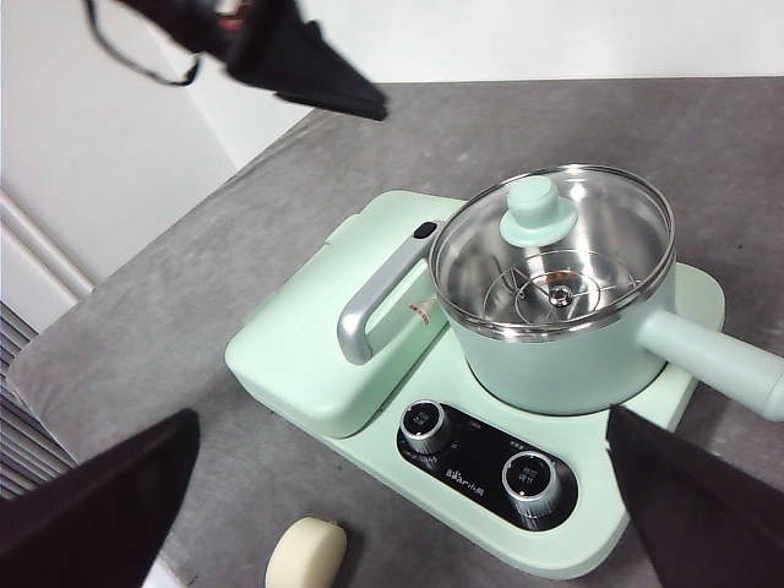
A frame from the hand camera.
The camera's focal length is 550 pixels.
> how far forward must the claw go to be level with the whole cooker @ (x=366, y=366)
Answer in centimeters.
27
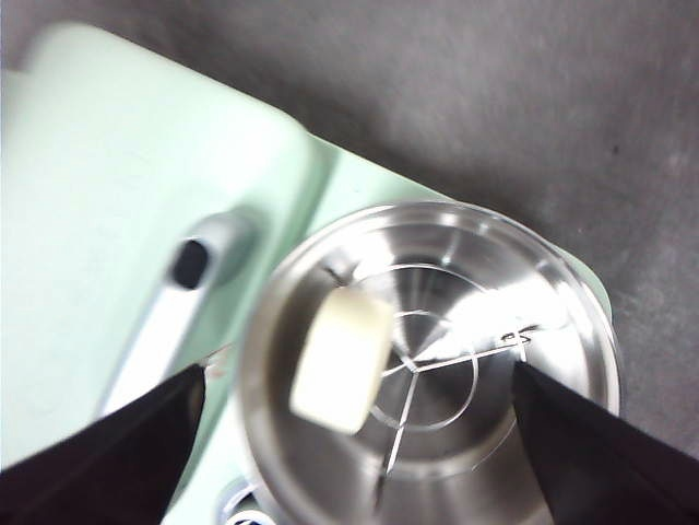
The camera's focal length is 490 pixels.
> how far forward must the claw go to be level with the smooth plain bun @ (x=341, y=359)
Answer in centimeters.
8
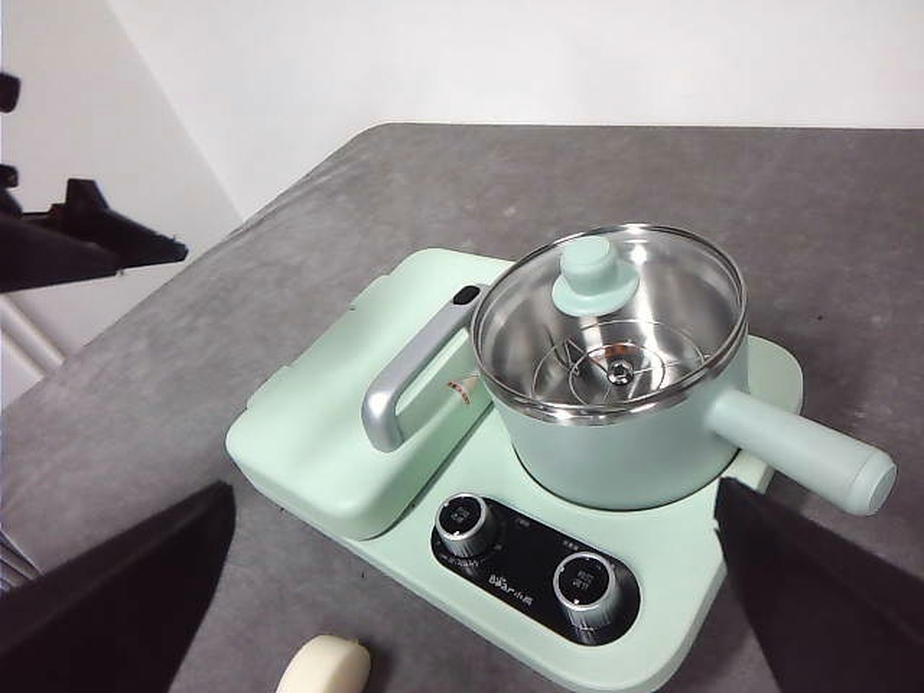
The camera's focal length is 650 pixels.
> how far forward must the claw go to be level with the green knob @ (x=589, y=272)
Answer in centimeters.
24
